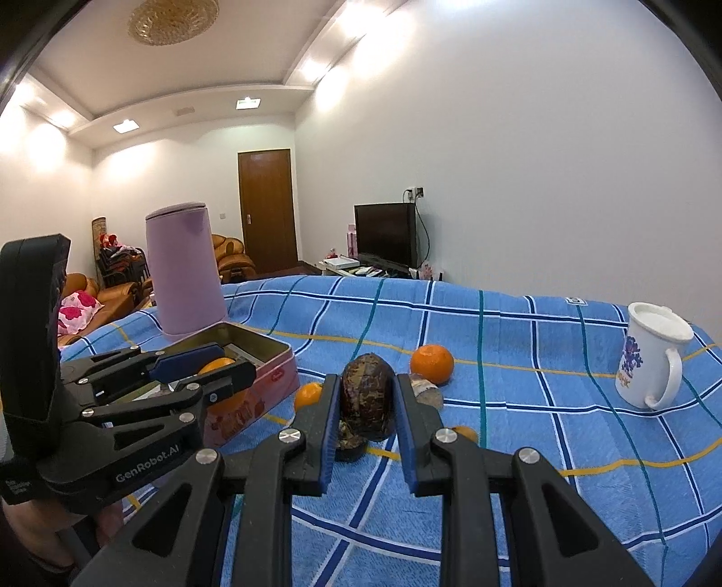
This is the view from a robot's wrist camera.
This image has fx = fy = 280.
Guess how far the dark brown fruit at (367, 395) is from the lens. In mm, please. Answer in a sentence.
The estimated depth of the dark brown fruit at (367, 395) from the camera is 108 mm.

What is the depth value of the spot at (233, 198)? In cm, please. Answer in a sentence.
The distance between the lens and the spot at (233, 198) is 374.4 cm.

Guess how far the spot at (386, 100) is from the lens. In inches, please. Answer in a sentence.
From where the picture was taken, the spot at (386, 100) is about 70.2 in away.

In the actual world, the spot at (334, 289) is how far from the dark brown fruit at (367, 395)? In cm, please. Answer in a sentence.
The distance separating the spot at (334, 289) and the dark brown fruit at (367, 395) is roughly 35.2 cm.

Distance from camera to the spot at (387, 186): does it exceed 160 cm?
yes

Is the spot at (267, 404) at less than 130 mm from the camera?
no

